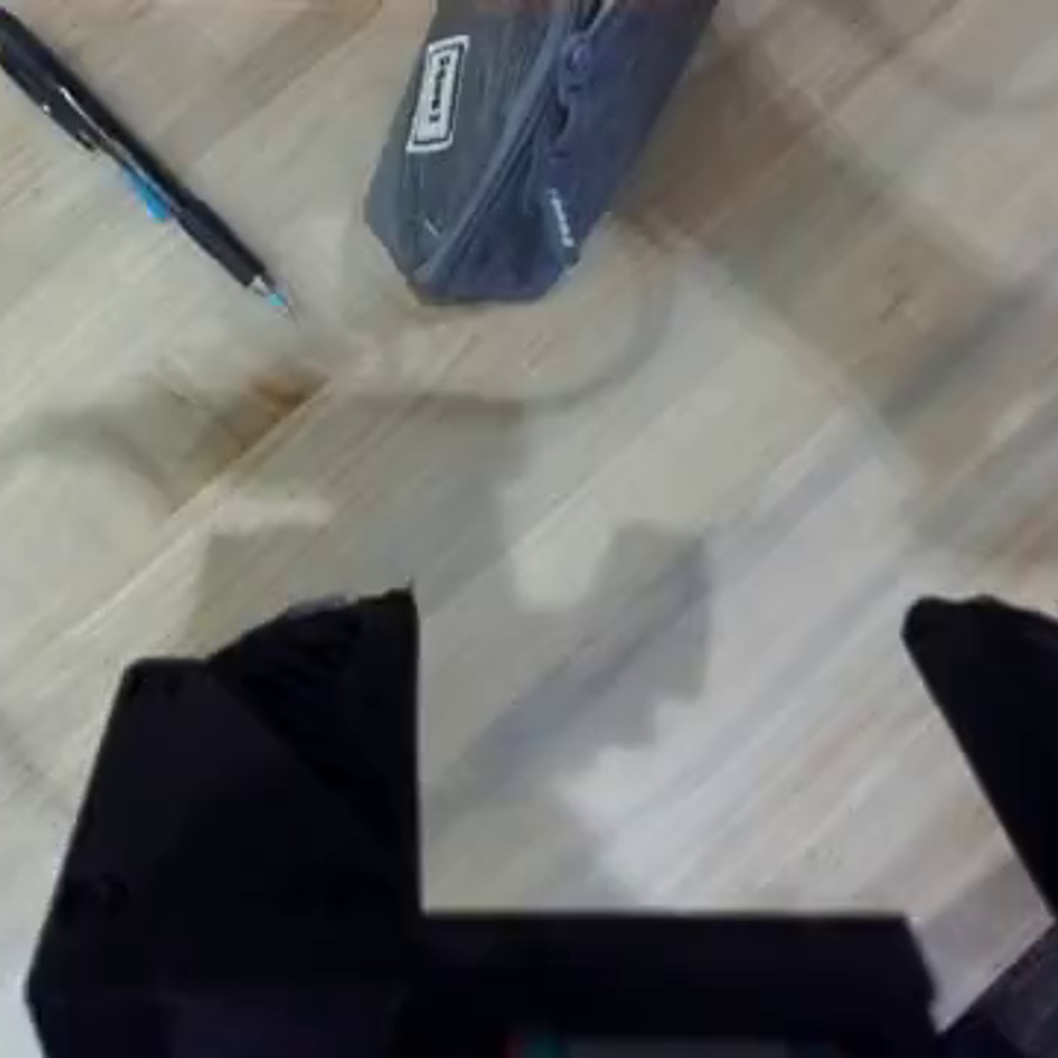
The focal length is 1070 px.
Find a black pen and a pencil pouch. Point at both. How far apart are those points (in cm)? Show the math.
Black pen: pixel (33, 69), depth ≈ 37.0 cm
Pencil pouch: pixel (542, 83), depth ≈ 30.9 cm
Offset in the image plane ≈ 17.2 cm
Depth offset = 37.0 - 30.9 = 6.1 cm
Straight-line distance = sqrt(offset in the image plane^2 + depth offset^2) = sqrt(17.2^2 + 6.1^2) = 18.2 cm
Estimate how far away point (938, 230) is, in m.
0.427
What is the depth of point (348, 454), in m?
0.397
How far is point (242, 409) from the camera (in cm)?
39.2
